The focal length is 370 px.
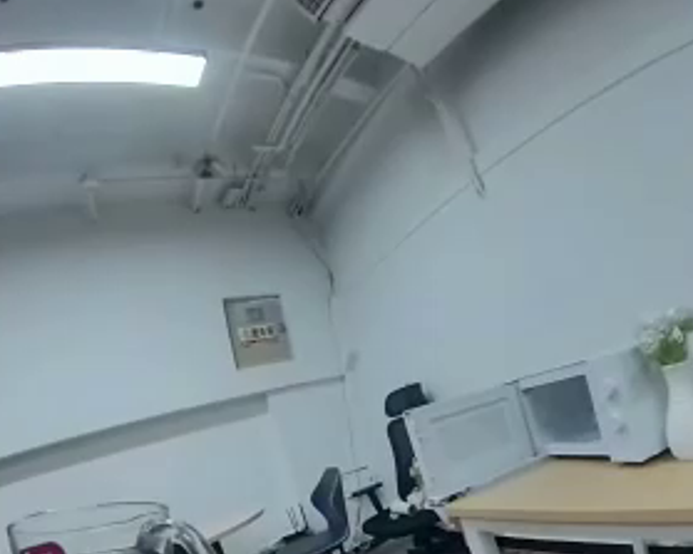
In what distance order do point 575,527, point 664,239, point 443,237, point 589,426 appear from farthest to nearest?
1. point 443,237
2. point 664,239
3. point 589,426
4. point 575,527

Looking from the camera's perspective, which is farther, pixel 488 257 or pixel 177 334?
pixel 177 334

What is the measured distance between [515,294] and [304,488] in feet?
7.35

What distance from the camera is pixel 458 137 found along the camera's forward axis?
2.26 meters

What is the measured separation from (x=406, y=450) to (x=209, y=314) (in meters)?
1.89

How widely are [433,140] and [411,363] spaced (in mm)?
1493

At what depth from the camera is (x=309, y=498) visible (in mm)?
2759

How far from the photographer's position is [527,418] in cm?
97.1

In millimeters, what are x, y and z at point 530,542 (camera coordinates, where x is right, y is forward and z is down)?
(1025, 1658, 1559)

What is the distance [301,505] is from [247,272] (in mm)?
1974

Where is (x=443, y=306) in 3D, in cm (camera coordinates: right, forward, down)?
(58.6, 232.5, 16.8)

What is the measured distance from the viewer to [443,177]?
2390mm

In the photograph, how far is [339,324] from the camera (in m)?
3.48

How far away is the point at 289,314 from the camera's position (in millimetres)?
3410

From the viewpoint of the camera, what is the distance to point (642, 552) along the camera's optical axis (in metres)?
0.99

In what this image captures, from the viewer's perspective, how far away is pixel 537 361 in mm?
1682

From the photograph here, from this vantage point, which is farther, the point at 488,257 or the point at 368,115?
the point at 368,115

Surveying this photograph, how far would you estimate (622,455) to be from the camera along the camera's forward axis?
0.58 m

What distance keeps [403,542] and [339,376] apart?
60.49 inches

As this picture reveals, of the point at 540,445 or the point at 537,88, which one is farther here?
the point at 537,88

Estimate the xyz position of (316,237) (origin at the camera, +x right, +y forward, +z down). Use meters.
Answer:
(-0.280, 3.840, -0.372)

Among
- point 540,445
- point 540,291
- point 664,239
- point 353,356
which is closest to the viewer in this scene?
point 540,445

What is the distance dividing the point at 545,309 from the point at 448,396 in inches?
35.43
